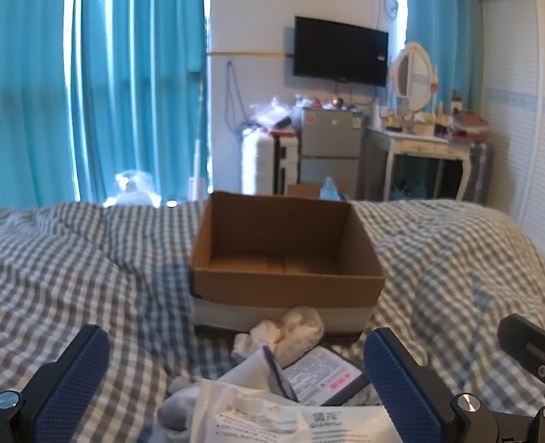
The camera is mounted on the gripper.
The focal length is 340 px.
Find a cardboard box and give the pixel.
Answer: (284, 252)
